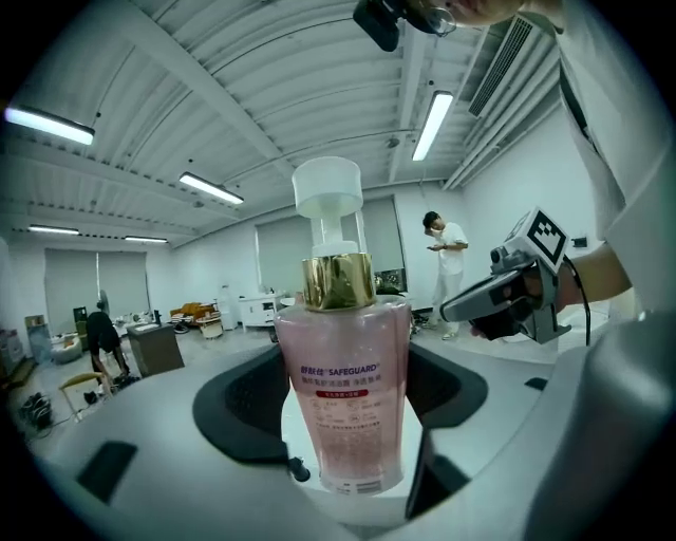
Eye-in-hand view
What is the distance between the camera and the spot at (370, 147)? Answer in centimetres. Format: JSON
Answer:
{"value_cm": 207}
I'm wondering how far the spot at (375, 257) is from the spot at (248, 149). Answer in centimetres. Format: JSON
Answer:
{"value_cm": 299}
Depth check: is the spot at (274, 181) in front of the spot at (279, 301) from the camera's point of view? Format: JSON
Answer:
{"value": true}
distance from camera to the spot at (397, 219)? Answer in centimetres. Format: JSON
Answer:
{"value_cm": 325}
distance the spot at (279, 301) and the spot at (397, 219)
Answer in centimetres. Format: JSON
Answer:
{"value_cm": 310}
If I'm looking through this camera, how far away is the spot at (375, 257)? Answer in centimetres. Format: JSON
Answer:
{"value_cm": 341}
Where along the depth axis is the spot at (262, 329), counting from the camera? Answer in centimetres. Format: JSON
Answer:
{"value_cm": 337}
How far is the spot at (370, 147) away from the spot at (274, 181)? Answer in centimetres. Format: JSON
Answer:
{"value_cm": 178}
